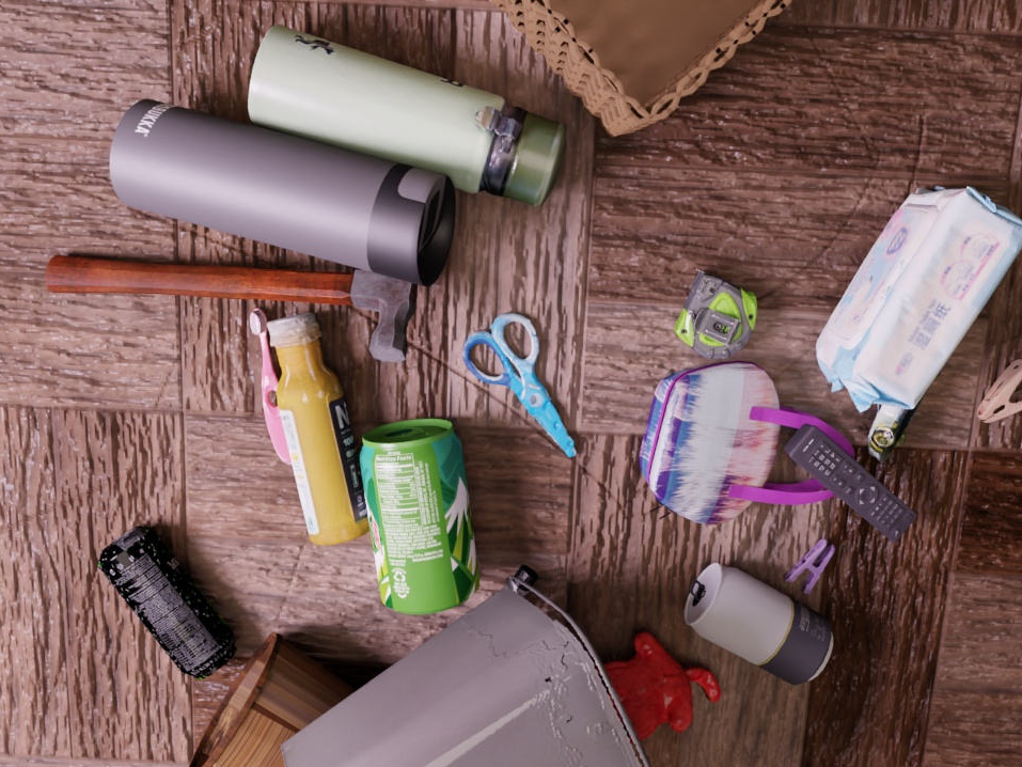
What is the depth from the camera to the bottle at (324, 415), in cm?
80.2
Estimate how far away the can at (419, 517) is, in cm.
80.2
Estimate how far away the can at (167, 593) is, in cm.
83.6
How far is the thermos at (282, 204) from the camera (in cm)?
72.7
